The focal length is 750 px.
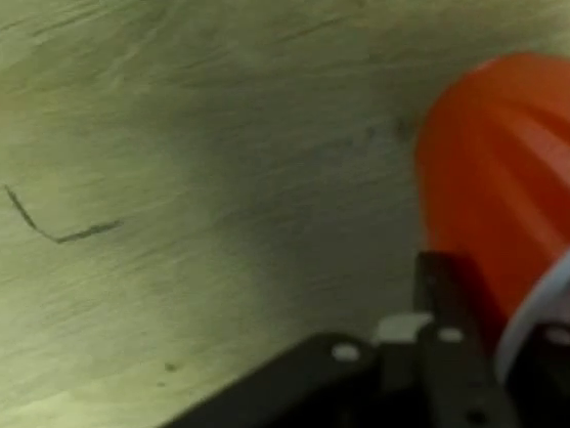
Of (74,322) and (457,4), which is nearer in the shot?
(457,4)

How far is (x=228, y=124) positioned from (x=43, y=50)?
6.1 cm

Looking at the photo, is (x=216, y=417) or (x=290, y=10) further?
(x=290, y=10)

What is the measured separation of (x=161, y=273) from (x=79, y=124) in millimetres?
64

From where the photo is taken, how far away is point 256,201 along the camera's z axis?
10.47 inches

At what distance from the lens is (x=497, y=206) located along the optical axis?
15.1cm

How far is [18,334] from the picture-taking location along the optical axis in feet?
0.967

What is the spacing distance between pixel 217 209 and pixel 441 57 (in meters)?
0.092

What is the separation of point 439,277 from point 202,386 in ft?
0.601

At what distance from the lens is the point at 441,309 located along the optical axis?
5.39 inches

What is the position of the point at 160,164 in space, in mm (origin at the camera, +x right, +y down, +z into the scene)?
(-42, -17, 258)

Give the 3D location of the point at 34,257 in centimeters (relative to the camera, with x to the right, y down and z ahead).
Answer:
(-9.1, 1.6, 27.7)

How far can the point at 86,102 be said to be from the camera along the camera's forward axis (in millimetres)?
246

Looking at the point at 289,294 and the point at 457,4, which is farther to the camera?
the point at 289,294

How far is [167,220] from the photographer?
0.269 meters

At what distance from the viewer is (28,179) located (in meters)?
0.260

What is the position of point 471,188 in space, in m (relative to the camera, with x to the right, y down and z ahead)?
(0.041, -0.006, 0.165)

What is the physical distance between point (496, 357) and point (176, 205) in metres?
0.158

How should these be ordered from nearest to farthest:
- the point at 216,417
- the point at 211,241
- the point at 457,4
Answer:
the point at 216,417 → the point at 457,4 → the point at 211,241

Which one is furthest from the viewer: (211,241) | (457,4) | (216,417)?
(211,241)

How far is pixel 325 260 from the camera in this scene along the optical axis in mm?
279

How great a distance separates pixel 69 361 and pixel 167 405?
0.148 feet

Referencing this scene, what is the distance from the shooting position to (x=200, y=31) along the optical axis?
0.234m
